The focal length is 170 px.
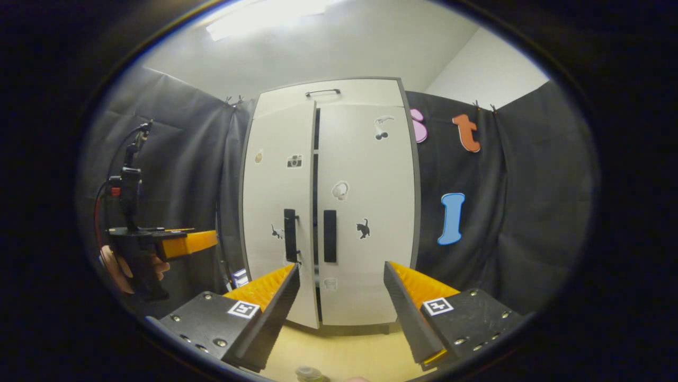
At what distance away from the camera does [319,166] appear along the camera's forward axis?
1.470 ft

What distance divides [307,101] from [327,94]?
0.074m

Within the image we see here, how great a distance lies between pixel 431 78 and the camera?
148.9 centimetres

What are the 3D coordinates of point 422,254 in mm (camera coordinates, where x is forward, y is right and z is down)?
(764, 435, 352)

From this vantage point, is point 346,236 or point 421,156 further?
point 421,156

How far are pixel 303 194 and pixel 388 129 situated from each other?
1.001ft

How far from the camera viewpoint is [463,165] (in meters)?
0.732

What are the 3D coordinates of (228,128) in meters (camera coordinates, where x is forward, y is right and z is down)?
(0.771, -0.663, -0.449)

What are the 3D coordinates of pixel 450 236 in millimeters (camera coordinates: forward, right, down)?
(741, 588, 249)

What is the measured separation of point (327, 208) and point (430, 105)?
2.974 ft

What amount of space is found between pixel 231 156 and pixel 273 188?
1.671ft

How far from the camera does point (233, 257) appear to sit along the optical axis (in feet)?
2.348

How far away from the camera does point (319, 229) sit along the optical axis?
440mm

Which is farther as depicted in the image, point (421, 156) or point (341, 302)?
point (421, 156)

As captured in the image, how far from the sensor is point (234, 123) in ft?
2.512

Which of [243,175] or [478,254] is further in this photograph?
[478,254]

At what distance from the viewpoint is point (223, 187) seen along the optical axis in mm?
708

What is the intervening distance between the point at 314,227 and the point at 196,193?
70.5cm

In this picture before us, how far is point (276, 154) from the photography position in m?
0.455

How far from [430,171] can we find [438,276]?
66.8cm

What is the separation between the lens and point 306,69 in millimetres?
1397
